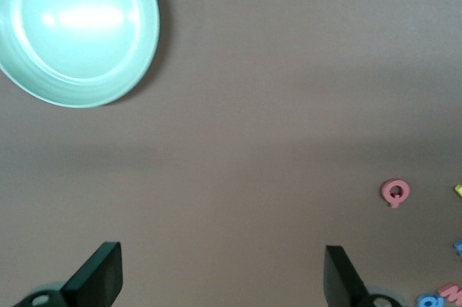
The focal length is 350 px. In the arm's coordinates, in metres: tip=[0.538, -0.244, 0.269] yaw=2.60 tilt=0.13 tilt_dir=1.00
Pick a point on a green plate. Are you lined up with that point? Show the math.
Green plate: at (67, 14)
Where the gripper would land: (237, 133)
Offset right in the image ~ -0.190 m
Offset up in the image ~ 0.145 m
Image right, in the arm's axes = (cos(yaw), sin(yaw)) = (cos(2.60), sin(2.60)) = (-0.857, 0.516)
Image up, in the arm's axes = (-sin(yaw), cos(yaw)) = (-0.516, -0.857)
Move = offset right * image right + offset up * image up = -0.190 * (-0.857, 0.516) + 0.145 * (-0.516, -0.857) = (0.088, -0.222) m
Goal = tip + move = (0.538, -0.244) + (0.088, -0.222) = (0.626, -0.466) m
Distance to move = sqrt(0.088**2 + (-0.222)**2) = 0.239 m
Lined up (within 0.02 m)? 0.239 >= 0.02, so no
